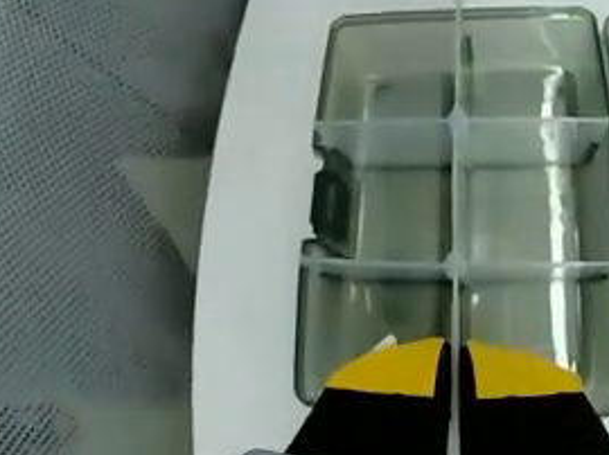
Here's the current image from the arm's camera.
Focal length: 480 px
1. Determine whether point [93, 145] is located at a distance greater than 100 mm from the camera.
yes
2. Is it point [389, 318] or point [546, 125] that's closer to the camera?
point [546, 125]
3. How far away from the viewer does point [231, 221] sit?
247 mm
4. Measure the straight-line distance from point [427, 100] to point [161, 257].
166 mm
